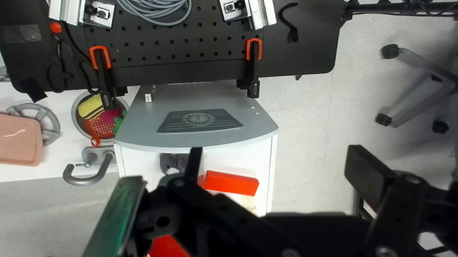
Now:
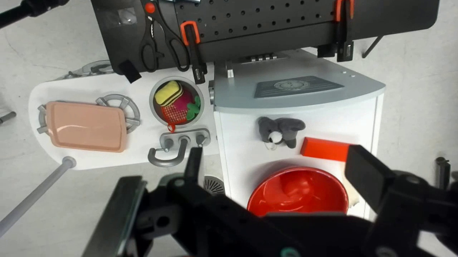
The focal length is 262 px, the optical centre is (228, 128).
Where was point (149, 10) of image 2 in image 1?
[55, 29]
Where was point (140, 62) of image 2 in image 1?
[45, 81]
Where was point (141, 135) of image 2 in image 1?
[60, 148]
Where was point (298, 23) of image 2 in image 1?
[212, 57]
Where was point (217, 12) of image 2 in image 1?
[129, 39]
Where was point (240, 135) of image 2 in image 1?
[143, 167]
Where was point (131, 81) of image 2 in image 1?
[34, 100]
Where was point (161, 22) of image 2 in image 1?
[69, 43]
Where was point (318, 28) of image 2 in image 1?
[231, 63]
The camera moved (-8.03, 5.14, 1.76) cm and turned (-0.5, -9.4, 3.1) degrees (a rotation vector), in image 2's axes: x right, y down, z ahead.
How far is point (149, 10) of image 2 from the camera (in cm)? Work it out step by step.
Same point in image 1: (55, 29)
Lens distortion: small
With the camera's turn undone = (55, 29) rotated by (0.5, 9.4, -3.1) degrees = (106, 43)
Shift in x = 106 - 149 = -43 px
Pixels from centre = 106 - 228 = -122 px
Depth = (focal length · move right - pixels from centre · move ahead) / shift = (262 · (-8.03) - (-122) · 1.76) / (-43) = (-2103.86 - (-214.72)) / (-43) = -1889.14 / (-43) = 43.9 cm
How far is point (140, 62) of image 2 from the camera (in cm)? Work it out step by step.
Same point in image 1: (45, 81)
Lens distortion: small
With the camera's turn undone = (45, 81) rotated by (0.5, 9.4, -3.1) degrees = (101, 91)
Shift in x = 101 - 140 = -39 px
Pixels from centre = 101 - 228 = -127 px
Depth = (focal length · move right - pixels from centre · move ahead) / shift = (262 · (-8.03) - (-127) · 1.76) / (-39) = (-2103.86 - (-223.52)) / (-39) = -1880.34 / (-39) = 48.2 cm
